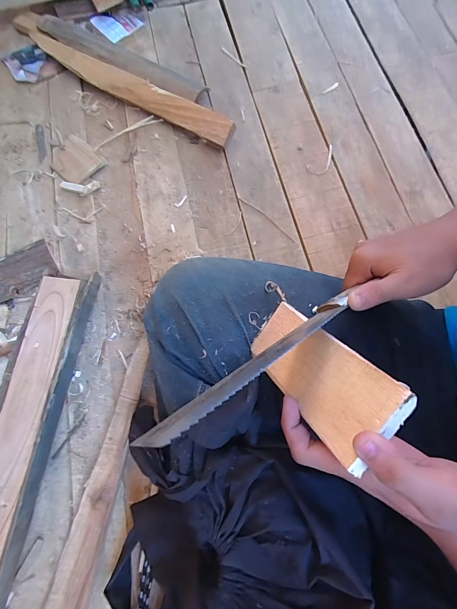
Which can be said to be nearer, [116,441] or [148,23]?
[116,441]

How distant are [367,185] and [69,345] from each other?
1.904 ft

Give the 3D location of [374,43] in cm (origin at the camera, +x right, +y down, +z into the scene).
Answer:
(34.0, -60.9, 72.0)

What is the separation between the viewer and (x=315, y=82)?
0.671 meters

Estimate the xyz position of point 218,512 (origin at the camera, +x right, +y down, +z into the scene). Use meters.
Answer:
(-0.009, 0.175, 0.259)

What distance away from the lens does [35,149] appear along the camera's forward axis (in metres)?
0.643

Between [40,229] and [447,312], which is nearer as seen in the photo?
[447,312]

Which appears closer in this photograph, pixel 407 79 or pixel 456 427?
pixel 456 427

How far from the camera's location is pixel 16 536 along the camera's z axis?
0.371 metres

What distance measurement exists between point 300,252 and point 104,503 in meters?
0.482

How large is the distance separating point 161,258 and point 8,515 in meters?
0.412

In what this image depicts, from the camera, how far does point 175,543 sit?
0.329 m

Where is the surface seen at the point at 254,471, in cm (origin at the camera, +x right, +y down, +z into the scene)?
(2.2, 14.3, 26.5)

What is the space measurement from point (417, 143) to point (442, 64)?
9.86 inches

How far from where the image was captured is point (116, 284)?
1.768ft

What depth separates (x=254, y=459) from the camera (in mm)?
271

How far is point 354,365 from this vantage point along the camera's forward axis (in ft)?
0.691

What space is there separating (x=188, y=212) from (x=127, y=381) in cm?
32.1

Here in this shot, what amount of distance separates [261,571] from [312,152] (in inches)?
25.61

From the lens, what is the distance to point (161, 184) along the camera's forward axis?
602 millimetres

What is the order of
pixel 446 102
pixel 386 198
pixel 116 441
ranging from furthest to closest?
1. pixel 446 102
2. pixel 386 198
3. pixel 116 441

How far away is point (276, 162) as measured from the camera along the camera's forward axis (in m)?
0.615

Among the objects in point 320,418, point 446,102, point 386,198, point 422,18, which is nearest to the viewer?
point 320,418
